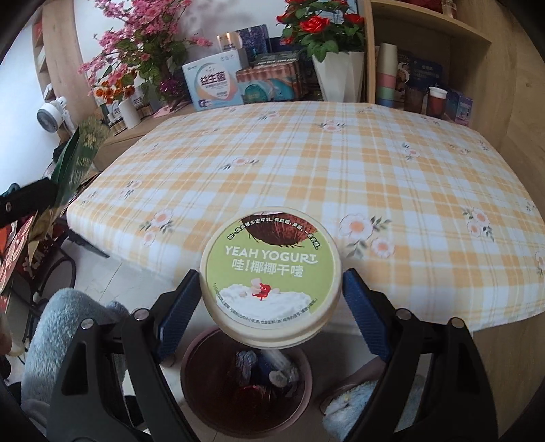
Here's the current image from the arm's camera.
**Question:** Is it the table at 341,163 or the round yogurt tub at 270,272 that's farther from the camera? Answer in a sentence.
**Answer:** Between the table at 341,163 and the round yogurt tub at 270,272, the object deeper in the scene is the table.

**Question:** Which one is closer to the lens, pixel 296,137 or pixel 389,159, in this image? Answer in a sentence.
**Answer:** Out of pixel 296,137 and pixel 389,159, closest to the camera is pixel 389,159.

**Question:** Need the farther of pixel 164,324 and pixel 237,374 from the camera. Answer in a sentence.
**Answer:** Of pixel 164,324 and pixel 237,374, the camera is farther from pixel 237,374.

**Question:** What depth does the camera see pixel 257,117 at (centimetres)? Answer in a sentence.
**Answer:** Along the camera's viewing axis, pixel 257,117 is 50.7 cm out.

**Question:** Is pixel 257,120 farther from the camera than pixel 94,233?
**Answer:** Yes.

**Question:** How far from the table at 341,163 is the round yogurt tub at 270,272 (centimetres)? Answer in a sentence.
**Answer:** In the real scene, the round yogurt tub at 270,272 and the table at 341,163 are separated by 25.5 cm, point to point.

